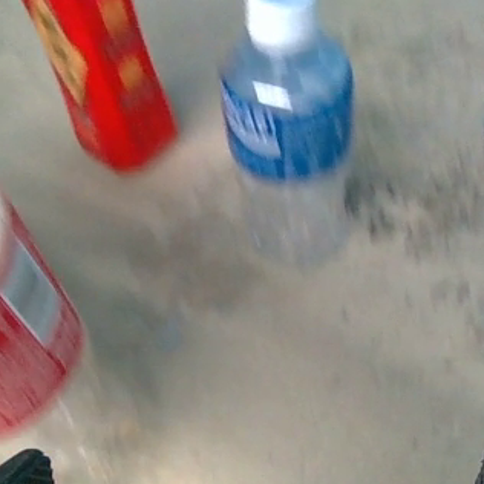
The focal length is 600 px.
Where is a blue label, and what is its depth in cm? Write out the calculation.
Position in the image: (279, 144)
Opposite edges: (228, 133), (351, 123)
Size in the image = √((351 - 228)² + (133 - 123)²) = 123 px
True size ≈ 6.0 cm
Distance from the camera = focal length · true size / size in the image = 600 · 6.0 / 123 = 29.3 cm
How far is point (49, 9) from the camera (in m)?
0.327
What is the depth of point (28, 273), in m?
0.183
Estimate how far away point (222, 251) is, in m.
0.374
